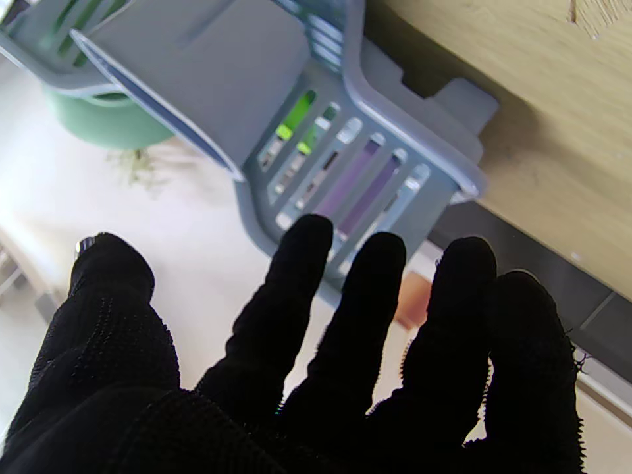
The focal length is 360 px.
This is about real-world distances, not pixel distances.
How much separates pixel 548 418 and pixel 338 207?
203 mm

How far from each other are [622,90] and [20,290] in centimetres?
115.7

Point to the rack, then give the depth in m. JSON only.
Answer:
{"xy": [257, 85], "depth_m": 0.236}

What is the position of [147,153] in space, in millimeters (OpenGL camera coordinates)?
(-407, 202, -850)

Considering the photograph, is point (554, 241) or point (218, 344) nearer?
point (554, 241)

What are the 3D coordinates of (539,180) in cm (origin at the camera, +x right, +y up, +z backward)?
(21.2, 5.4, -35.5)

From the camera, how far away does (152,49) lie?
21.8 cm

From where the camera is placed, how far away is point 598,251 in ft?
1.385

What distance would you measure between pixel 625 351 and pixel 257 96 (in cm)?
60.9

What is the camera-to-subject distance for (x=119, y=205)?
33.71 inches

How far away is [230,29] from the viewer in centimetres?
22.9

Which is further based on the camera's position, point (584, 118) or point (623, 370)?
point (623, 370)

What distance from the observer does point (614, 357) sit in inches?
20.74

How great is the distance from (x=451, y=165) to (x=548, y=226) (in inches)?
10.97

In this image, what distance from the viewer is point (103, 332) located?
0.072 m

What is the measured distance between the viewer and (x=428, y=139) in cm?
25.5

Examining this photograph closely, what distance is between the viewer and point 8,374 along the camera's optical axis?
81.5 cm
